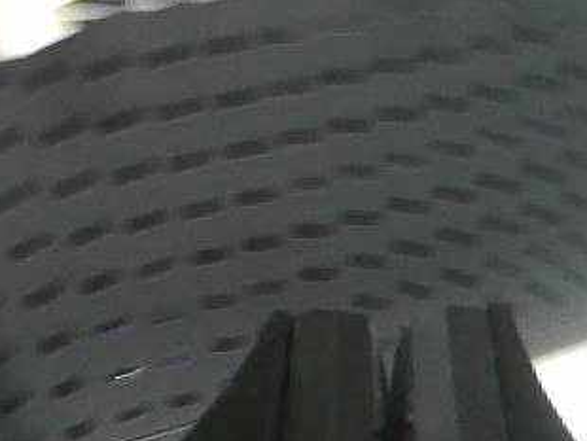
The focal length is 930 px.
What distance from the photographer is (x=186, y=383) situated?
0.999 feet

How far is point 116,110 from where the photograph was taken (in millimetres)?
264

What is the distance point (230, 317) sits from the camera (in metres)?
0.299

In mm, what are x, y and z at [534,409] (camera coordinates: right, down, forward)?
(24, 18, 91)

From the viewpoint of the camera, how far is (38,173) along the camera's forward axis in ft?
0.870

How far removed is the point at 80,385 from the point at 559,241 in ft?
0.535

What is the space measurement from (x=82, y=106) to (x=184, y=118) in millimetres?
28

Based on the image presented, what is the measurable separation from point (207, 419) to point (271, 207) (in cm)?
19.7

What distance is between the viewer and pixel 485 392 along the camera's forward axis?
3.65 inches

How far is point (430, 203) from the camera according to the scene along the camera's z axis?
30.1 centimetres

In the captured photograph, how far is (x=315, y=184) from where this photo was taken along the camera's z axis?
28.9 centimetres

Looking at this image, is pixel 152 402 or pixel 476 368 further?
pixel 152 402

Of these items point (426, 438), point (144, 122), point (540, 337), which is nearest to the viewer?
point (426, 438)

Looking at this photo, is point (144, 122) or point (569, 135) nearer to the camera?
point (144, 122)

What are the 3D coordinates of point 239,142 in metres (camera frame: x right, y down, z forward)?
(-0.016, -0.023, 0.277)

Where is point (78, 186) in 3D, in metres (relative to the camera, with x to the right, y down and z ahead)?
(-0.060, -0.010, 0.270)

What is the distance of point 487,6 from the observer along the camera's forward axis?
27.9 centimetres

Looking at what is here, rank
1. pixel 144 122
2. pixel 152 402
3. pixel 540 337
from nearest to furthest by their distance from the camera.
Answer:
pixel 144 122, pixel 152 402, pixel 540 337

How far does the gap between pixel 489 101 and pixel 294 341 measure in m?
0.205

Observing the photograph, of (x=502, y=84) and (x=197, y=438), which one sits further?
(x=502, y=84)

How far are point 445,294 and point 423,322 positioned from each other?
0.709ft

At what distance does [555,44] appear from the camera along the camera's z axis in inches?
11.46
